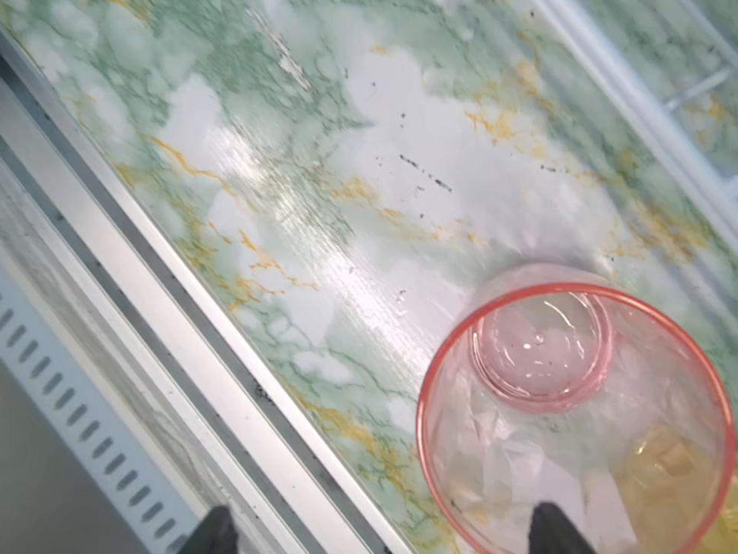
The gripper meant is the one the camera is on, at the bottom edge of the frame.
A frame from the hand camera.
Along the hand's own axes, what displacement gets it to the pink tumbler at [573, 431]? Right 88 mm, down 88 mm, forward 107 mm.
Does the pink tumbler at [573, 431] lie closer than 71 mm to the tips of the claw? No.
